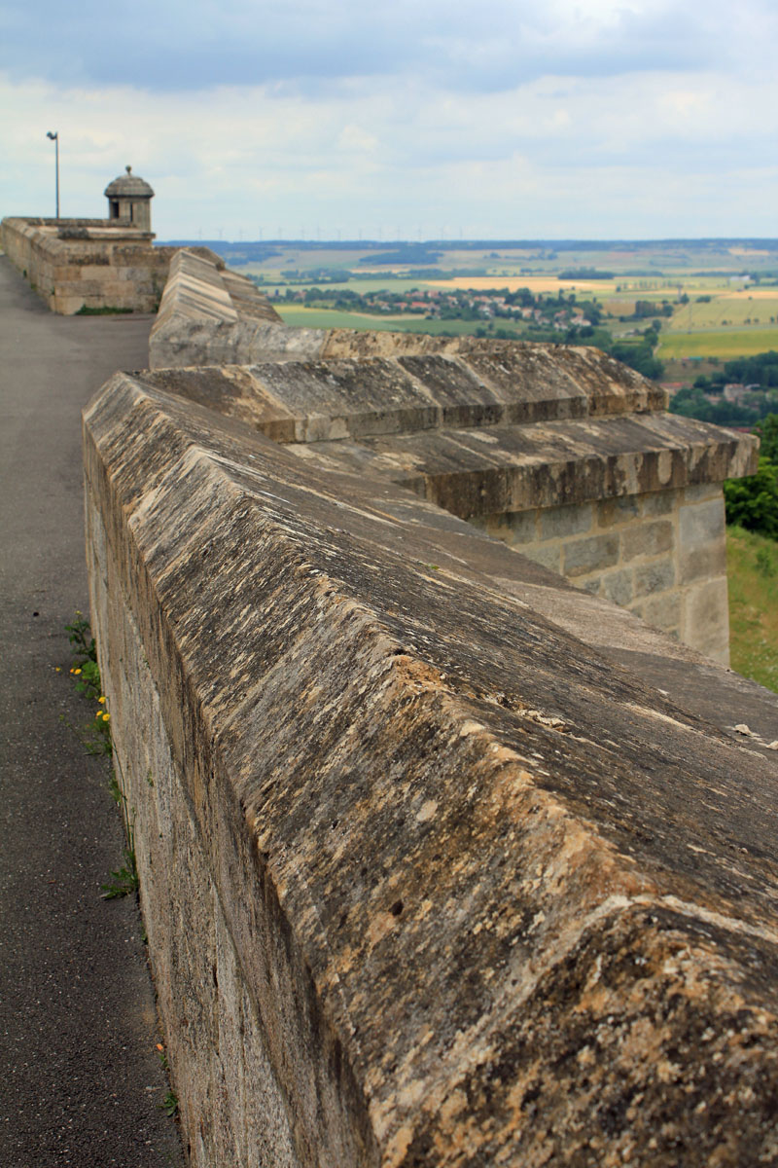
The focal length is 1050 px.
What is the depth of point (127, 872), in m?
3.207
